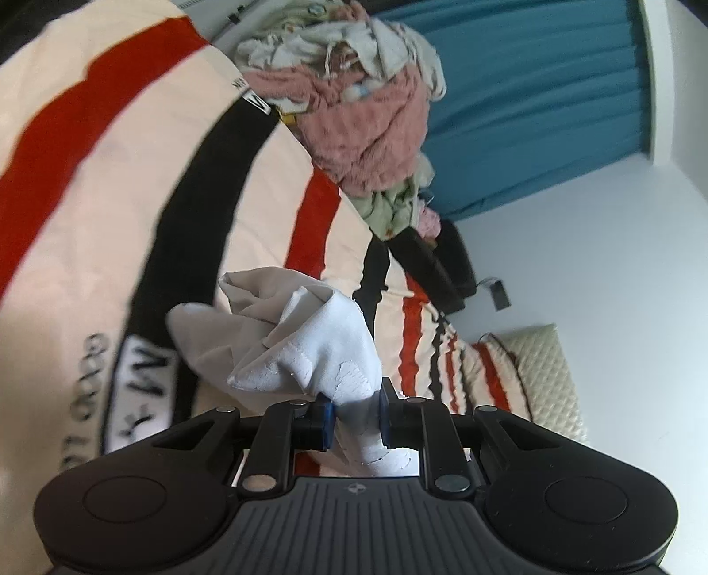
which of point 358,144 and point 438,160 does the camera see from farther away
point 438,160
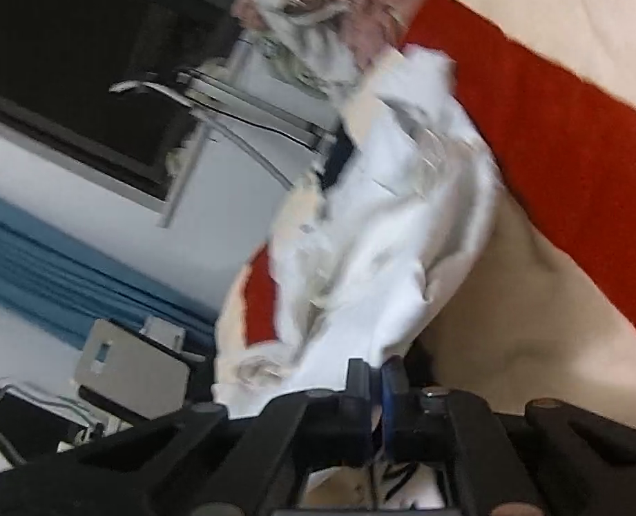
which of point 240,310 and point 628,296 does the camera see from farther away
point 240,310
